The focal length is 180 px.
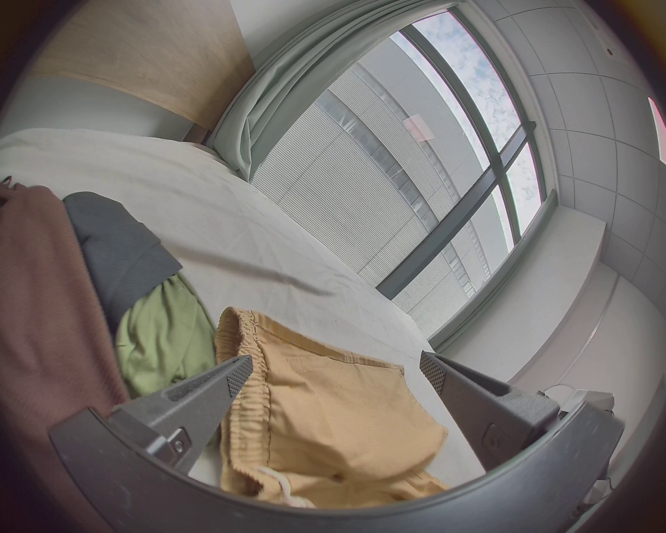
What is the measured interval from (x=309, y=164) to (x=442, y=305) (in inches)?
67.79

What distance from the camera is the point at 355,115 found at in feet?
2.830

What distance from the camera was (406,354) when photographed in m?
0.609

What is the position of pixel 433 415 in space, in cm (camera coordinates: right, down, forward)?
(27.3, 40.3, 36.1)

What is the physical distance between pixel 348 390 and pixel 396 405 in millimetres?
141

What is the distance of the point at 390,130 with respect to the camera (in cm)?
94.1

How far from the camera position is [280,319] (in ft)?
0.895

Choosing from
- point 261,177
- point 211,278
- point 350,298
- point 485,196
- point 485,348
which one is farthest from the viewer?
point 485,348

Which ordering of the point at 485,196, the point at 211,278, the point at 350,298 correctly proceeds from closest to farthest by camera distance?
the point at 211,278, the point at 350,298, the point at 485,196

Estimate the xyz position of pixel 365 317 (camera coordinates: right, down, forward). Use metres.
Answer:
(0.113, 0.173, 0.601)

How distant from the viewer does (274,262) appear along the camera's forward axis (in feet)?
1.318

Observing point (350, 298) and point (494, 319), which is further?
point (494, 319)

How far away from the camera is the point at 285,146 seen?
2.803 ft

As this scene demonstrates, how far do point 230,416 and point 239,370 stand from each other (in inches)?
2.34

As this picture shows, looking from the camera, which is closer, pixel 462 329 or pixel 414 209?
pixel 414 209

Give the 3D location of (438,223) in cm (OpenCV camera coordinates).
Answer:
(87.3, -35.8, 132.7)

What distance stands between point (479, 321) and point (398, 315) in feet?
4.109

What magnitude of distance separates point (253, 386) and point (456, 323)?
2112 mm

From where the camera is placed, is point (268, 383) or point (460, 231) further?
point (460, 231)

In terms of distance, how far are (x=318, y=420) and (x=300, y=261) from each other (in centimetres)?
45.1

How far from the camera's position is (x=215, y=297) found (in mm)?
203

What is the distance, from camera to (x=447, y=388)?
62 mm

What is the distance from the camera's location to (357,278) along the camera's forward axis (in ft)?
3.568
